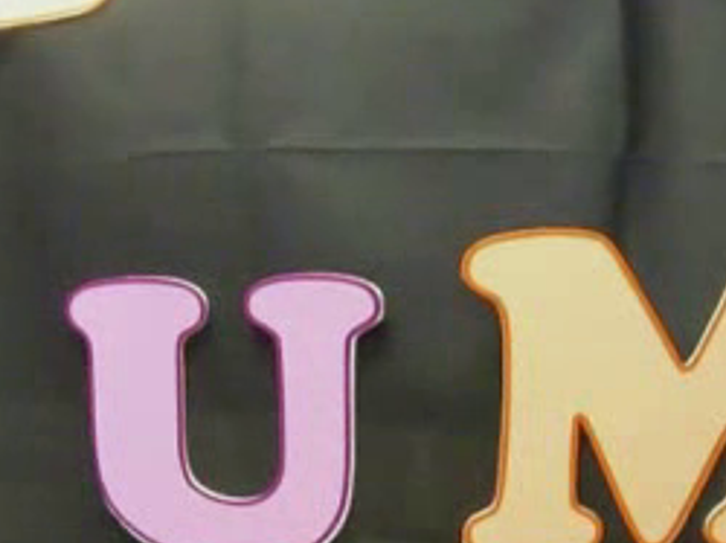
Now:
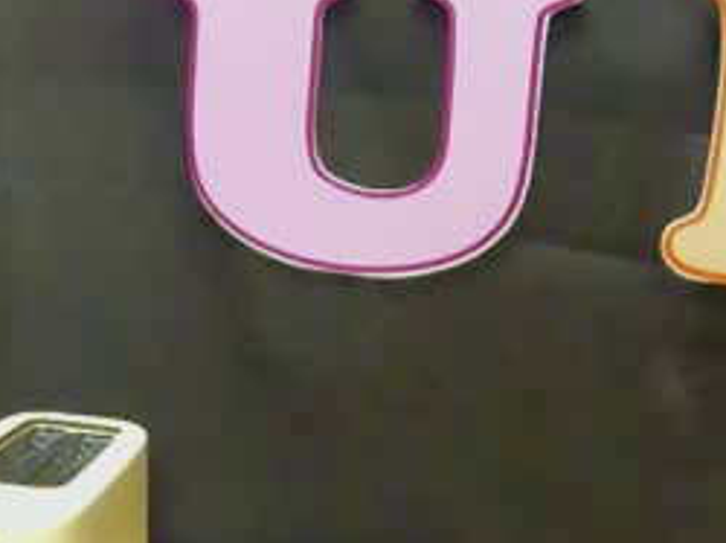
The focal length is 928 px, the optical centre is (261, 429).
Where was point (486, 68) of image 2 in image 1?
[308, 391]
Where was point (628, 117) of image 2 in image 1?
[437, 419]
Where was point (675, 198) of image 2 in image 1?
[475, 494]
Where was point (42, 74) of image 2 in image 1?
out of view
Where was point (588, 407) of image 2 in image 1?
out of view
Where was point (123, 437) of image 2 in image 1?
out of view
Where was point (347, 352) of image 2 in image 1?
out of view
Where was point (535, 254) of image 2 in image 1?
out of view
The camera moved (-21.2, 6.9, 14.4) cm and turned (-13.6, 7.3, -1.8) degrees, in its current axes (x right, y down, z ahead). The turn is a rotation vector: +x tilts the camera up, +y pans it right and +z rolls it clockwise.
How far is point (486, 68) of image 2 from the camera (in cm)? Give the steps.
Same point in image 1: (308, 391)
Lens distortion: too large to triangulate
Depth by eye ≈ 60.3 cm
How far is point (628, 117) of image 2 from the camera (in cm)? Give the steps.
Same point in image 1: (437, 419)
Lens distortion: too large to triangulate
Depth by eye ≈ 58.9 cm
